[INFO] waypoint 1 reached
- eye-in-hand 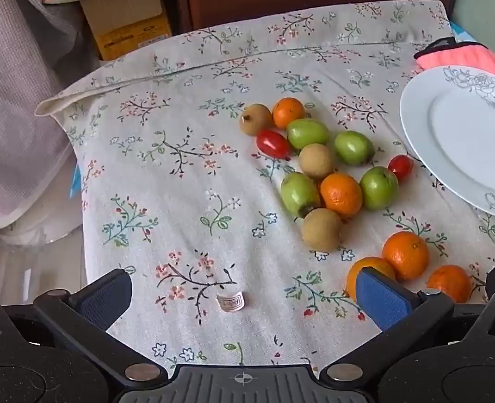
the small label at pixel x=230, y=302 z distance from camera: 0.219 meters
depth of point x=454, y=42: 0.372 meters
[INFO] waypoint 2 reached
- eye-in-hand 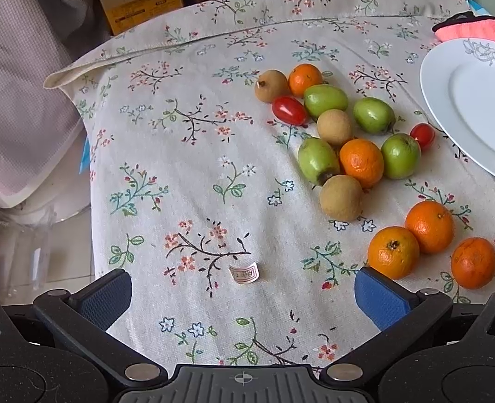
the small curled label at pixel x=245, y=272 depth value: 0.208 meters
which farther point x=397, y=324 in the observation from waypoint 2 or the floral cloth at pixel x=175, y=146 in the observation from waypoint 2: the floral cloth at pixel x=175, y=146 in the observation from waypoint 2
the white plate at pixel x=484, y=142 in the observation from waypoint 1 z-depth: 0.280 meters
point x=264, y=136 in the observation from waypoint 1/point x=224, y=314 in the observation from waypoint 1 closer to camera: point x=224, y=314 in the observation from waypoint 1
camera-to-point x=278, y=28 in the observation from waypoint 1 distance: 0.385 meters
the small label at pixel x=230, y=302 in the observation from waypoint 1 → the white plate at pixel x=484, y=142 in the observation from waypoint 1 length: 0.281 meters
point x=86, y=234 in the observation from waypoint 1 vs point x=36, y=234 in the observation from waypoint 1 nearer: point x=86, y=234 in the observation from waypoint 1
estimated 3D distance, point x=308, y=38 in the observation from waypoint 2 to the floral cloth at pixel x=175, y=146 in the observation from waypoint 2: 0.199 meters
